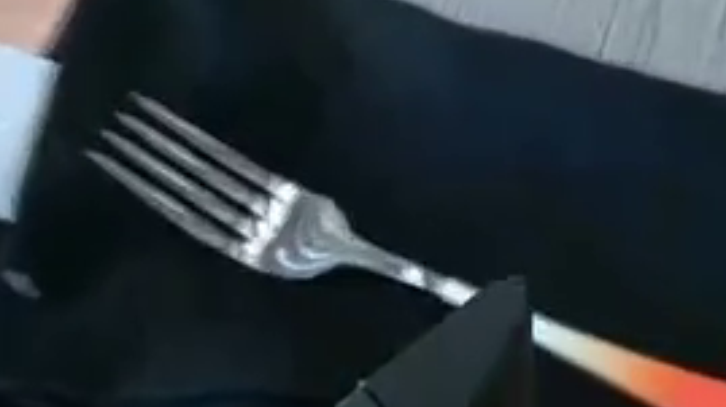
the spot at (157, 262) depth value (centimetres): 20.5
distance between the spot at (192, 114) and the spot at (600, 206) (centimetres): 9.7
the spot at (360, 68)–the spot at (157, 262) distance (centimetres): 6.4
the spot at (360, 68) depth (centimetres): 21.9
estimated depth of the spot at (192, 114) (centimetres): 21.2
